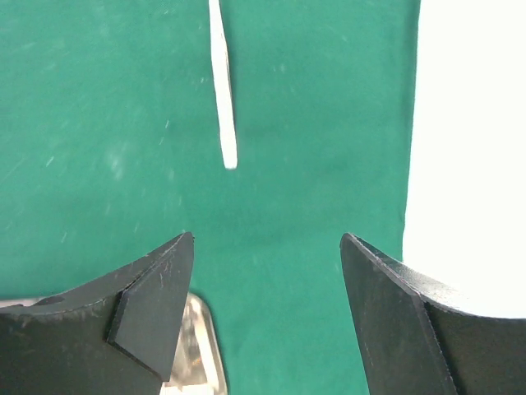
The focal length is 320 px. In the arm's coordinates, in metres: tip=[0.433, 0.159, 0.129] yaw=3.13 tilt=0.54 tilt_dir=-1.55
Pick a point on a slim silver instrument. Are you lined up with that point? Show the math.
Slim silver instrument: at (222, 90)
Spot straight below the gripper: (270, 179)
Error right in the image ≈ -0.034 m
Error up in the image ≈ 0.065 m
Image right, in the arm's axes = (cos(yaw), sin(yaw)) = (cos(3.13), sin(3.13)) = (-1.000, 0.012)
Image up, in the arm's axes = (-sin(yaw), cos(yaw)) = (-0.012, -1.000)
Move = error right * image right + error up * image up = -0.034 * (-1.000, 0.012) + 0.065 * (-0.012, -1.000) = (0.033, -0.065) m
New position = tip + move = (0.433, 0.159) + (0.033, -0.065) = (0.466, 0.094) m
Length of the move = sqrt(0.033^2 + (-0.065)^2) = 0.073 m
Lined up (within 0.02 m)? 0.073 >= 0.02, so no
